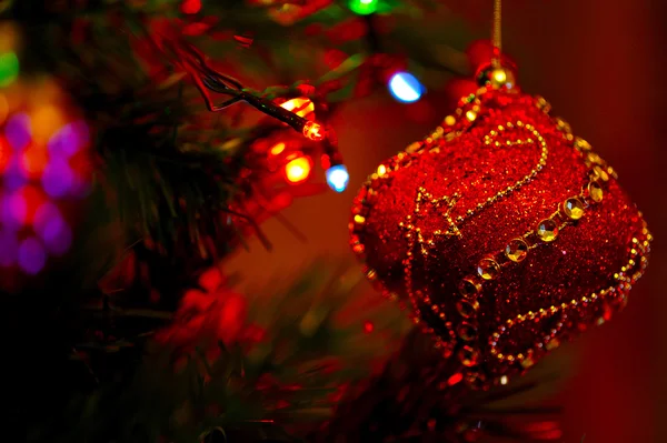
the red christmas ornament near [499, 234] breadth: 0.073 m
